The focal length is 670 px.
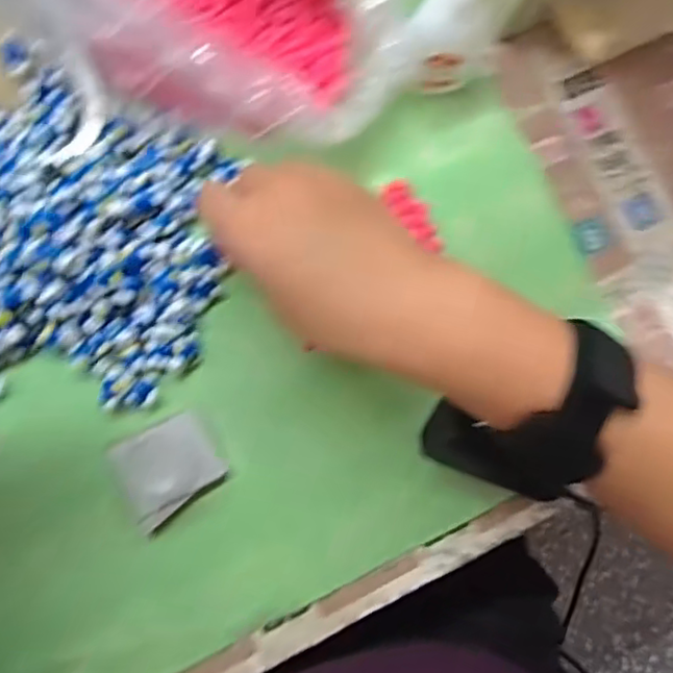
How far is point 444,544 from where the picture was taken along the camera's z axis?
363mm

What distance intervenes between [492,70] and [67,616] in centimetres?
37.9

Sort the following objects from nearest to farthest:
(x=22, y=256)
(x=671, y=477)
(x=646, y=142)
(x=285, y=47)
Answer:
(x=671, y=477)
(x=22, y=256)
(x=285, y=47)
(x=646, y=142)

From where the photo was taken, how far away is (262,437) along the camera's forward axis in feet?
1.196

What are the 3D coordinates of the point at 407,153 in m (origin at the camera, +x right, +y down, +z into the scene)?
(0.041, -0.105, 0.384)

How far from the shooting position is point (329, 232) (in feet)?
0.861

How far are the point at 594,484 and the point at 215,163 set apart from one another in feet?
0.823

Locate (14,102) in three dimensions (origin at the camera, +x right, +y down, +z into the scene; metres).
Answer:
(-0.174, -0.126, 0.362)

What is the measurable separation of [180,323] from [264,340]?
4.5 centimetres

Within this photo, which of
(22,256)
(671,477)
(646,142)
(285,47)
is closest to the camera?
(671,477)

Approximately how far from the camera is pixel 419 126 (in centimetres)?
38.7

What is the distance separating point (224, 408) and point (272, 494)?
0.173 ft

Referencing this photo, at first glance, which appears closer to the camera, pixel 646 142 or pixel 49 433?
pixel 49 433

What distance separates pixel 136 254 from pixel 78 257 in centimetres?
2.8

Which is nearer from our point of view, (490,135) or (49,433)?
(49,433)

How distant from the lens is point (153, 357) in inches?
13.79

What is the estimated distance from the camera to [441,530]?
0.362 meters

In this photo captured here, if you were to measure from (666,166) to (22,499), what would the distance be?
409 mm

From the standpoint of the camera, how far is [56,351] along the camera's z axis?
0.349 m

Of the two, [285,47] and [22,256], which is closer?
[22,256]

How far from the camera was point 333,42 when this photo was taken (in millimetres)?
372

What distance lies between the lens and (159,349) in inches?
13.84

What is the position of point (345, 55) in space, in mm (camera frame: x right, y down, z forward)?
(5, -153, 366)
